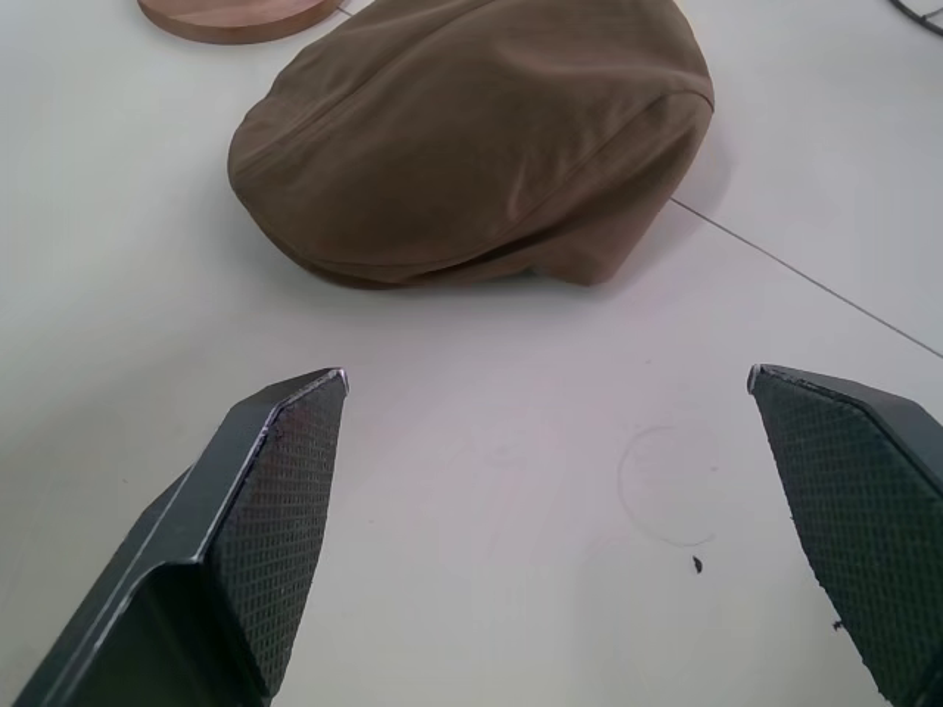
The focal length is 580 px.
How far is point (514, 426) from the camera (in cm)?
24.7
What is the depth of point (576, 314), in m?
0.281
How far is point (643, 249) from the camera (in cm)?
30.5
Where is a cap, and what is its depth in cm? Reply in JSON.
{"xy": [472, 140], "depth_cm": 23.5}
